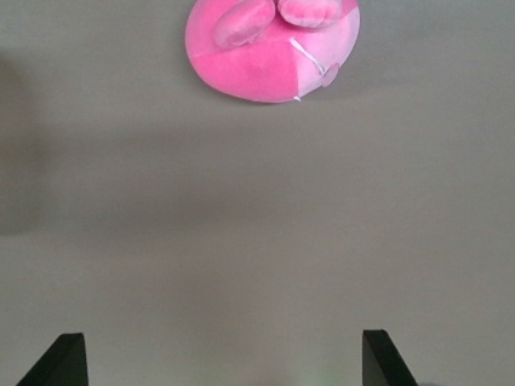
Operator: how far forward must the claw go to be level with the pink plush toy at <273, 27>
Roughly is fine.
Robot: About 28 centimetres.
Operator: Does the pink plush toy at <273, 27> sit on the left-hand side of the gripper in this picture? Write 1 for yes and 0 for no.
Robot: 0
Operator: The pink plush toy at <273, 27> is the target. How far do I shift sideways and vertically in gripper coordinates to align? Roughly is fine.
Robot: Right: 3 centimetres and up: 16 centimetres.
